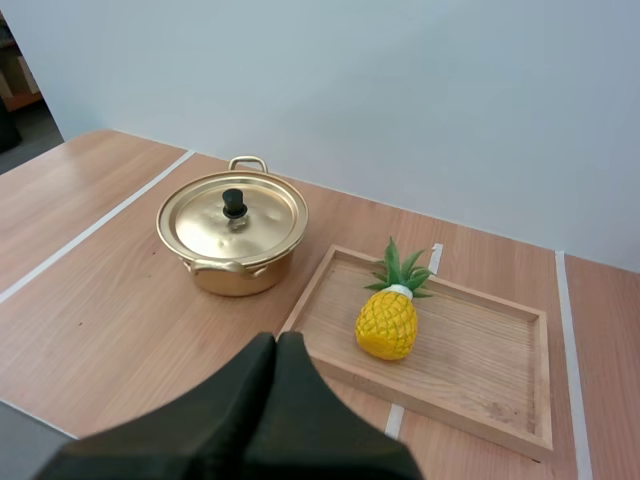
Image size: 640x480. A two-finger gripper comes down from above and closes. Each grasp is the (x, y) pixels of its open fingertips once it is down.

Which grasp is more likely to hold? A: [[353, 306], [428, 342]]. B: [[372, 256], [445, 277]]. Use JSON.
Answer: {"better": "A", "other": "off_balance"}

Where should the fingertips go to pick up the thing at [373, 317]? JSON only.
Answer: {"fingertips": [[355, 295], [421, 313]]}

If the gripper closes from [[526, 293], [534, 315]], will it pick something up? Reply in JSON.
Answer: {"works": false, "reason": "finger_hits_object"}

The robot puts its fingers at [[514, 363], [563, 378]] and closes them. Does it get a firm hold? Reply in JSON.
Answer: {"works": true}

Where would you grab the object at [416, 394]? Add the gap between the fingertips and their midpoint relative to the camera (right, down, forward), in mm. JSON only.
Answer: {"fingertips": [[517, 386], [561, 396]], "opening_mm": 41, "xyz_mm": [211, 144, 374]}

